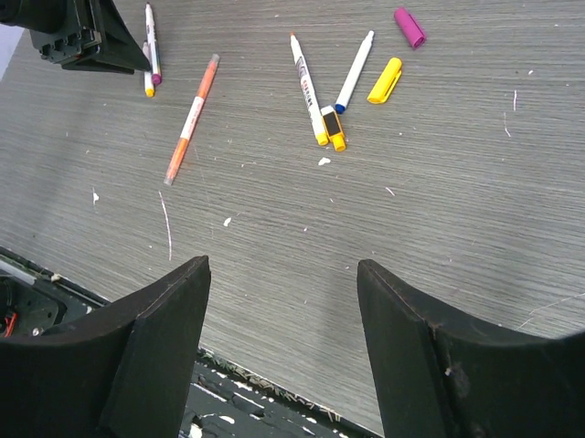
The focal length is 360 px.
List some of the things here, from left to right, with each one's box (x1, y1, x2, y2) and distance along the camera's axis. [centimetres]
orange marker: [165, 54, 219, 186]; 38.4 cm
white marker: [291, 33, 329, 146]; 33.2 cm
yellow marker cap: [316, 133, 329, 146]; 31.4 cm
yellow marker cap: [331, 134, 346, 151]; 30.7 cm
white marker: [335, 31, 375, 114]; 31.8 cm
yellow marker cap: [367, 57, 402, 104]; 30.3 cm
purple marker cap: [394, 7, 426, 49]; 30.3 cm

